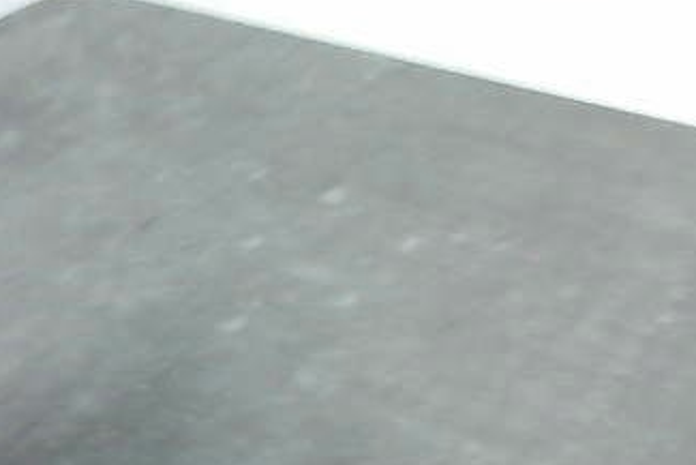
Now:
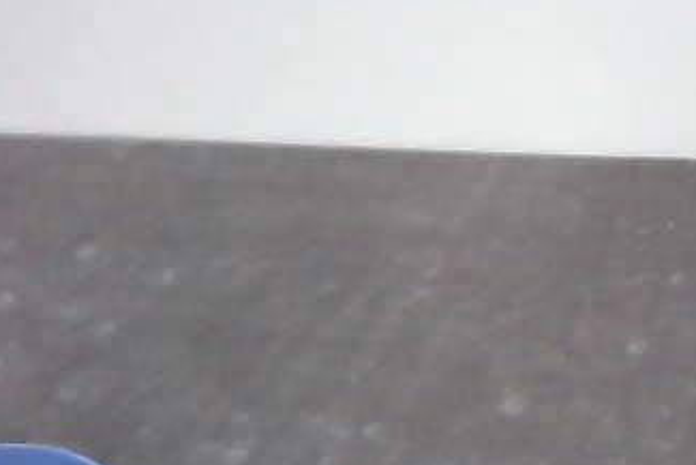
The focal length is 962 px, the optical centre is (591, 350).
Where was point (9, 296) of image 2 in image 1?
[257, 239]
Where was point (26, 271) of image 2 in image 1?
[274, 210]
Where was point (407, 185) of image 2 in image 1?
[659, 167]
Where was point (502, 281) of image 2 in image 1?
out of view
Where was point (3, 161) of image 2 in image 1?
[258, 63]
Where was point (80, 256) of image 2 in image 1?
[326, 201]
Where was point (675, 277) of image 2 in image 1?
out of view
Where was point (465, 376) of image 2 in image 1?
out of view
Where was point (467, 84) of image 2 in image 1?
out of view
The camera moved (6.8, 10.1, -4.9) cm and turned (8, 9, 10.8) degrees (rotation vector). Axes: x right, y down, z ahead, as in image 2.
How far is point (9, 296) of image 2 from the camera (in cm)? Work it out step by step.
Same point in image 1: (257, 239)
Lens distortion: small
With the camera's turn undone = (257, 239) rotated by (-8, -9, -10.8) degrees = (74, 454)
Shift in y = 454 − 296 = 158 px
Pixels from centre = 454 − 350 = 104 px
Depth = (focal length × move down − pixels from centre × move ahead) / shift = (962 × 10.1 − 104 × (-4.9)) / 158 = (9716.2 − (-509.6)) / 158 = 10225.8 / 158 = 64.7 cm
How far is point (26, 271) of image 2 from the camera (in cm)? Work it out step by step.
Same point in image 1: (274, 210)
Lens distortion: small
With the camera's turn undone = (274, 210) rotated by (-8, -9, -10.8) degrees = (90, 420)
Shift in y = 420 − 271 = 149 px
Pixels from centre = 420 − 350 = 70 px
Depth = (focal length × move down − pixels from centre × move ahead) / shift = (962 × 10.1 − 70 × (-4.9)) / 149 = (9716.2 − (-343)) / 149 = 10059.2 / 149 = 67.5 cm
